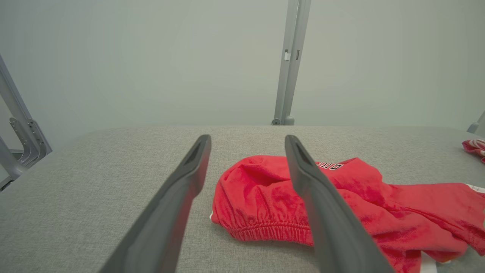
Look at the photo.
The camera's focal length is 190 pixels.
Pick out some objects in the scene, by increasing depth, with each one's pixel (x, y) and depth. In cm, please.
- red patterned cloth: [255, 199], 20.2 cm
- metal frame post: [298, 13], 58.4 cm

